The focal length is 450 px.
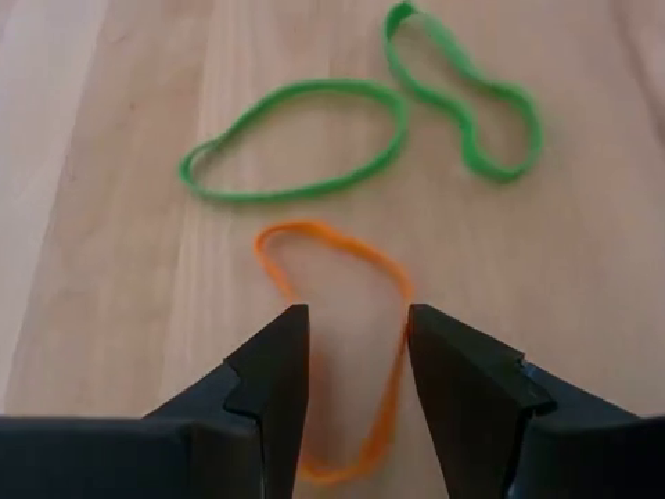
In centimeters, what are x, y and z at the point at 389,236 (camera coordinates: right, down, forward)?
(1.6, -0.4, 12.6)

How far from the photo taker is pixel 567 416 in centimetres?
5.9

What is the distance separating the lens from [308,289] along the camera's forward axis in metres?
0.123

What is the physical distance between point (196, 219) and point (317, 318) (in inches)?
1.96

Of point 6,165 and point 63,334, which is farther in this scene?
point 6,165

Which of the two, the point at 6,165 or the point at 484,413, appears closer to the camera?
the point at 484,413

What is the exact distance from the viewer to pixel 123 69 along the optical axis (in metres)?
0.167

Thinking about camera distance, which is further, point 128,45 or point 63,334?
point 128,45

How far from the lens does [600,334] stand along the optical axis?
0.359 ft

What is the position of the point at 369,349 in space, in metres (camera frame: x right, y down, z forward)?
(0.009, 0.026, 0.115)

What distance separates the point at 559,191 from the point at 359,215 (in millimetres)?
55

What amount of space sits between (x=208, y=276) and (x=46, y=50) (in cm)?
13.0

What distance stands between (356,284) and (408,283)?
0.045ft

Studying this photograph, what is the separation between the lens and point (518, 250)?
0.395 ft

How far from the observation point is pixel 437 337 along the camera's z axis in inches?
3.46

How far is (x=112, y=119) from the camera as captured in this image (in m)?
0.158

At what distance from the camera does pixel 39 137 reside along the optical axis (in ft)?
0.522

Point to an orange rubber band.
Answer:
(340,300)
